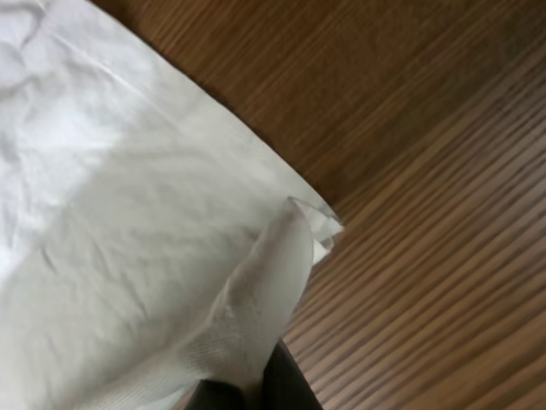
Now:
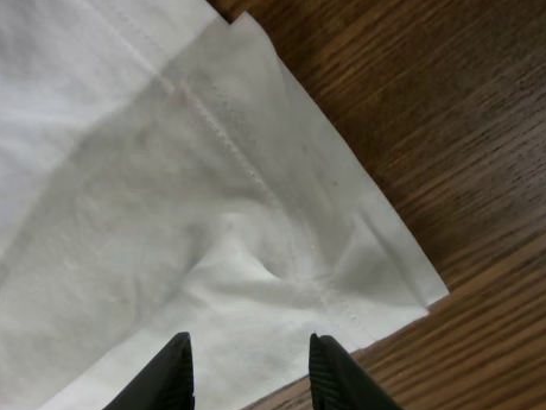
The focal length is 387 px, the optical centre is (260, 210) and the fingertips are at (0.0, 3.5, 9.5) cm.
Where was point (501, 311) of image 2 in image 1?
[377, 237]
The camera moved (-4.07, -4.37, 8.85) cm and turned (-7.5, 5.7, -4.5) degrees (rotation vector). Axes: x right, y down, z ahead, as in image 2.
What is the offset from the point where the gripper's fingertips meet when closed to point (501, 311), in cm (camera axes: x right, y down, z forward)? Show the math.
In image 1: (377, 237)
Lens distortion: small
Without the rotation = (377, 237) rotated by (7.5, -5.7, 4.5) degrees = (335, 194)
Parallax in x = 335 - 501 = -166 px
Pixels from centre = 335 - 260 = 75 px
Depth = (focal length × move right - pixels from centre × move ahead) / parallax = (387 × (-4.07) - 75 × 8.85) / (-166) = (-1575.09 - 663.75) / (-166) = -2238.84 / (-166) = 13.5 cm
Right of the camera = (x - centre x) × depth / focal length = (501 - 260) × 13.5 / 387 = 8.4 cm
Down from the camera = (y - centre y) × depth / focal length = (311 - 210) × 13.5 / 387 = 3.5 cm
Offset = (right, down, depth) - fingertips = (8.4, 3.5, 13.5) - (0.0, 3.5, 9.5) = (8.4, 0.0, 4.0) cm
Between the fingers? no
